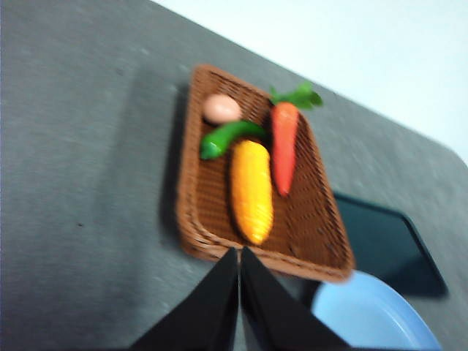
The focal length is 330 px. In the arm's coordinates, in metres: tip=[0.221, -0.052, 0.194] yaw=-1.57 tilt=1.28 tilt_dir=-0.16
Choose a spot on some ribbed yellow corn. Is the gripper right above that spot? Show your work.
Ribbed yellow corn: pixel (250, 190)
Where the gripper would land: below the image
Offset right in the image ≈ 0.074 m
Offset up in the image ≈ 0.188 m
Image right, in the arm's axes = (cos(yaw), sin(yaw)) = (cos(-1.57), sin(-1.57)) = (0.001, -1.000)
Image up, in the arm's axes = (-sin(yaw), cos(yaw)) = (1.000, 0.001)
Move = offset right × image right + offset up × image up = 0.074 × (0.001, -1.000) + 0.188 × (1.000, 0.001) = (0.188, -0.074) m
Goal = tip + move = (0.221, -0.052) + (0.188, -0.074) = (0.409, -0.126) m
Distance to move = √(0.188² + (-0.074)²) = 0.202 m
Lined up (within 0.02 m)? 0.202 ≥ 0.02, so no
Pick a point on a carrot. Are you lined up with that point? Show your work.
Carrot: pixel (284, 145)
Where the gripper would land: below the image
Offset right in the image ≈ 0.129 m
Offset up in the image ≈ 0.306 m
Image right, in the arm's axes = (cos(yaw), sin(yaw)) = (cos(-1.57), sin(-1.57)) = (0.001, -1.000)
Image up, in the arm's axes = (-sin(yaw), cos(yaw)) = (1.000, 0.001)
Move = offset right × image right + offset up × image up = 0.129 × (0.001, -1.000) + 0.306 × (1.000, 0.001) = (0.306, -0.129) m
Goal = tip + move = (0.221, -0.052) + (0.306, -0.129) = (0.527, -0.181) m
Distance to move = √(0.306² + (-0.129)²) = 0.332 m
Lined up (within 0.02 m)? 0.332 ≥ 0.02, so no
